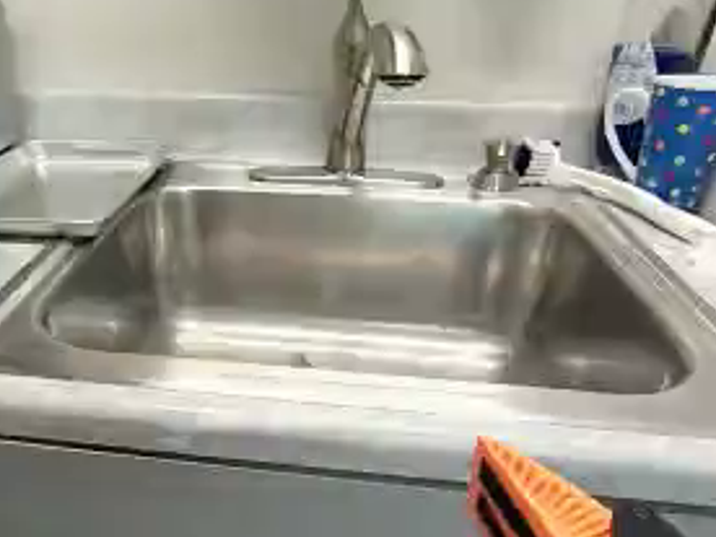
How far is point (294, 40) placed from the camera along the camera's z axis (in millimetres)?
902

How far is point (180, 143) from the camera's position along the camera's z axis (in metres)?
0.919

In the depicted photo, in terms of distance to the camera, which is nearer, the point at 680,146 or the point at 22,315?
the point at 22,315

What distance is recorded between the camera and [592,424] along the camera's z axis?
44.8 centimetres

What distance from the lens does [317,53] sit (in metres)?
0.912

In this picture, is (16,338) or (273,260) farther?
(273,260)

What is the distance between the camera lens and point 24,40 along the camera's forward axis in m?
0.866

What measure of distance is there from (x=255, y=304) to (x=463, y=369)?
29.0 centimetres

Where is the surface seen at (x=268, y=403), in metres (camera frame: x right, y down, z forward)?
(-0.062, 0.095, 0.427)

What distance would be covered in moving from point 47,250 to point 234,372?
0.293 meters

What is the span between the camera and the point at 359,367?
2.761ft

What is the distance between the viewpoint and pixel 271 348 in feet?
2.775

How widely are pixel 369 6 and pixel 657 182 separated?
424 mm

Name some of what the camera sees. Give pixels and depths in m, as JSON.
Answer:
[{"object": "sink", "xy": [328, 294], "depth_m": 0.873}, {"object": "spotted cup", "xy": [686, 146], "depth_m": 0.794}, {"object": "metal tray", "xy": [66, 193], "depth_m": 0.740}]

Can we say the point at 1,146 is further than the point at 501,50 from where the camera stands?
No

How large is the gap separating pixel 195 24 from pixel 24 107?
28.8 centimetres

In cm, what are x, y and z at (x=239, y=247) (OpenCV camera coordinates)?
(-16.3, -2.8, 84.7)

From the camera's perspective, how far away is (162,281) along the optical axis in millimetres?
816
